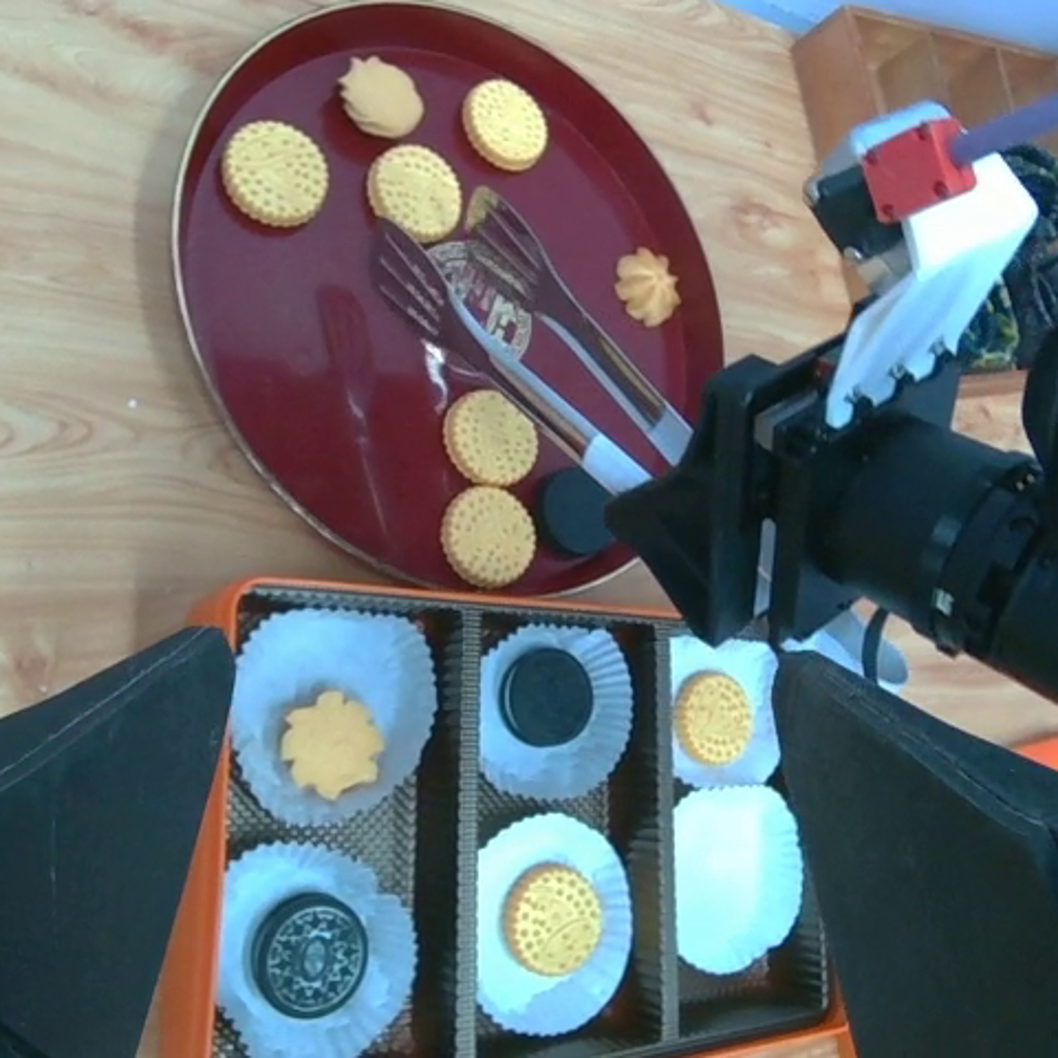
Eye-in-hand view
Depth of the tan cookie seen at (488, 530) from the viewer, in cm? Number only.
45.2
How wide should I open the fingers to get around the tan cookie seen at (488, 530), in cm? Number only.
4.8
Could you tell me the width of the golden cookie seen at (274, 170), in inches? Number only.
1.9
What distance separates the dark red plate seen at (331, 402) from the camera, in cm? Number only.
43.3
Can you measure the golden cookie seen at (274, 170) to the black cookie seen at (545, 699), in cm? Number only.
27.2
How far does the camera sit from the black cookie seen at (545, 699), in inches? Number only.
17.8
